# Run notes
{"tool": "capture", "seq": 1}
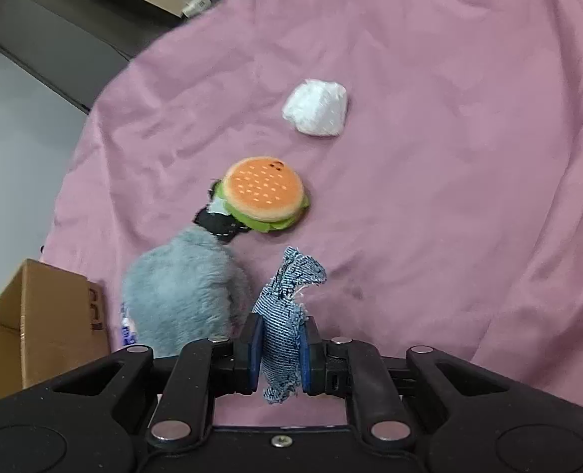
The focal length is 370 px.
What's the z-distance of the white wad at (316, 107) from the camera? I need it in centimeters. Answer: 25.9 cm.
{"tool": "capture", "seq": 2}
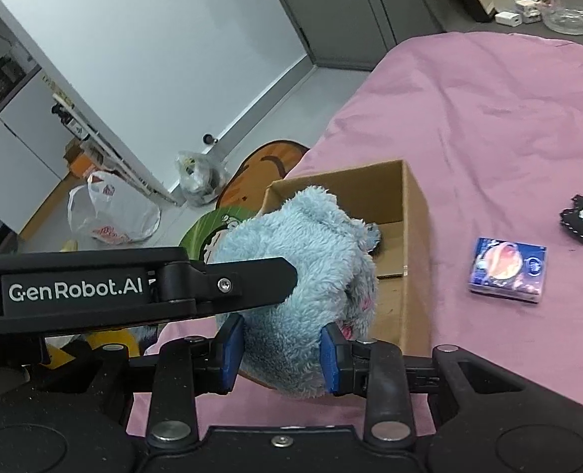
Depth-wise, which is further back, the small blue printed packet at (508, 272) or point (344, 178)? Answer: Point (344, 178).
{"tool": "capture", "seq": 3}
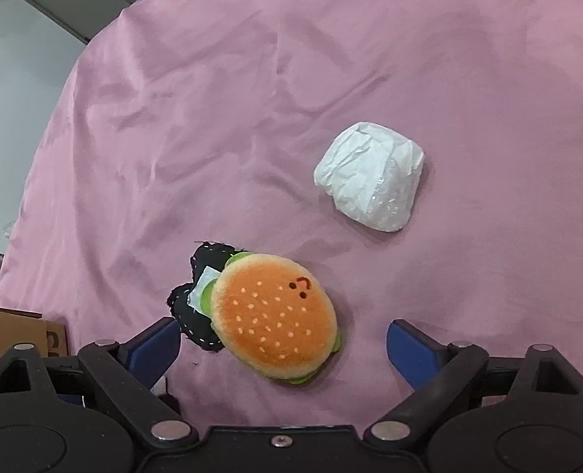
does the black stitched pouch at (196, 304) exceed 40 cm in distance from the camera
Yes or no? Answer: No.
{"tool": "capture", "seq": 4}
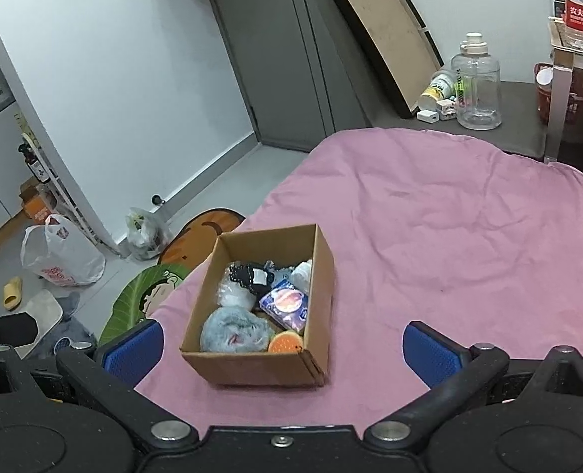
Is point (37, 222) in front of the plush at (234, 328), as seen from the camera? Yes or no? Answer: No.
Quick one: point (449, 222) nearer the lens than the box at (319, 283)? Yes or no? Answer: No.
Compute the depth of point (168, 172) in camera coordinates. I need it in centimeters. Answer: 158.6 cm.
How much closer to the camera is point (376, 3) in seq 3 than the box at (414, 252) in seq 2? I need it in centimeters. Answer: 9.2 cm.
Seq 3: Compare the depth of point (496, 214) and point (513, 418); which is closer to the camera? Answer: Point (513, 418).
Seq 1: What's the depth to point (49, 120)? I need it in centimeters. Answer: 132.4 cm.
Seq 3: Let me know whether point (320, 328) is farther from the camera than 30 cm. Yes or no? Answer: No.
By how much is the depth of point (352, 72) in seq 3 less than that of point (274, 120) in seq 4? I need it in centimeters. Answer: 158.3 cm.
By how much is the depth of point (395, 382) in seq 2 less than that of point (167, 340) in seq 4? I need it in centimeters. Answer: 46.0 cm.
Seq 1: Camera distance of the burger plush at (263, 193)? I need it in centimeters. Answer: 24.5 cm.
